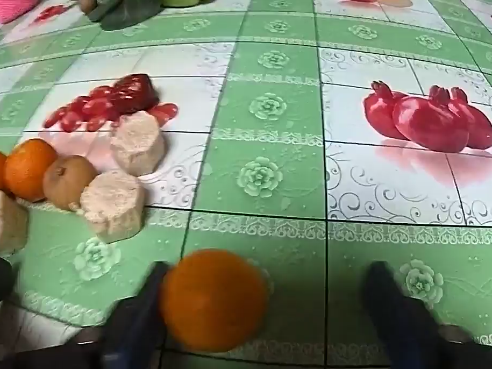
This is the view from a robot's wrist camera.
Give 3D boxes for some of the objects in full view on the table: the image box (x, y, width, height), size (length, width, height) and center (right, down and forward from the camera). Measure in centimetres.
orange fruit: [160, 249, 108, 103]; [3.1, 2.9, 3.1]; [-1.0, 4.1, 10.2] cm
beige cylindrical food piece: [77, 169, 67, 74]; [2.7, 2.6, 1.7]; [-5.6, 1.1, 13.6] cm

